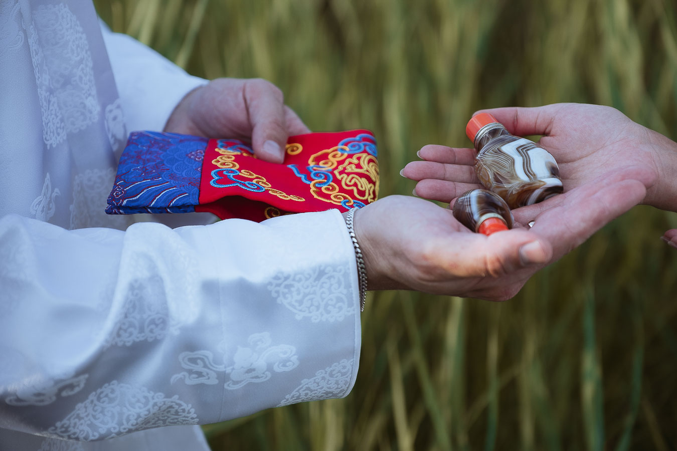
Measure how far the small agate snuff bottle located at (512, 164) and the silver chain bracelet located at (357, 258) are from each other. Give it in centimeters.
Roughly 15.3 cm.
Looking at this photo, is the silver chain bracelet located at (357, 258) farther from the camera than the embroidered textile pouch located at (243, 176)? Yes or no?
No.
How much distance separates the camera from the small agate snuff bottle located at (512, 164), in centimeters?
Roughly 52.3 cm.
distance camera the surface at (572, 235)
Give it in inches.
Roughly 16.3 in.
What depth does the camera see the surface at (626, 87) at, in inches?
Roughly 28.9 in.
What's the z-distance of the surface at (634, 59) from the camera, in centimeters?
Roughly 72.1 cm.
